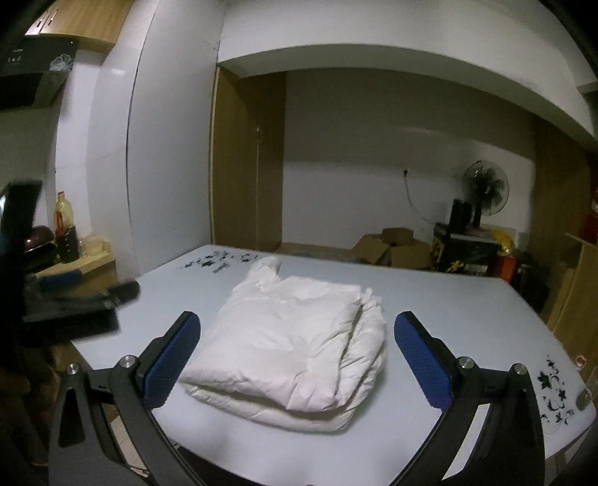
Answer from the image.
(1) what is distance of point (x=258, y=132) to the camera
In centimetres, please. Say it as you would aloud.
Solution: one hundred fifty-one centimetres
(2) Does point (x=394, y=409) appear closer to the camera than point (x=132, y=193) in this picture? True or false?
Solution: true
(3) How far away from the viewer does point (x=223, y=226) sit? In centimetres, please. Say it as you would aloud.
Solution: one hundred twenty-six centimetres
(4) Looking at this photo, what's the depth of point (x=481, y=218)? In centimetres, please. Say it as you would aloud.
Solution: one hundred sixty centimetres
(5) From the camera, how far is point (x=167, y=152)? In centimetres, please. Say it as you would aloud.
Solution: seventy-seven centimetres
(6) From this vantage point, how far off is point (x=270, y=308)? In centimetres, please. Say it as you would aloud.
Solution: thirty centimetres
